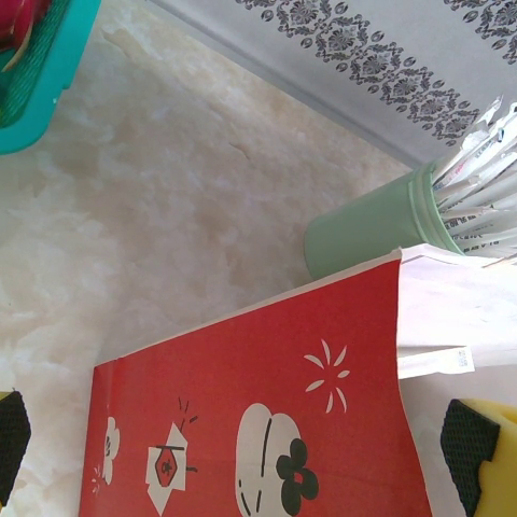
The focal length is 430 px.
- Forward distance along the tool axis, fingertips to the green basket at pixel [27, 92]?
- 7.8 inches
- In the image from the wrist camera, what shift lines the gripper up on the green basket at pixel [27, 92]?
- 4.9 inches left, 2.1 inches up
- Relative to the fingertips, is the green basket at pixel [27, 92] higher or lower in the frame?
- higher
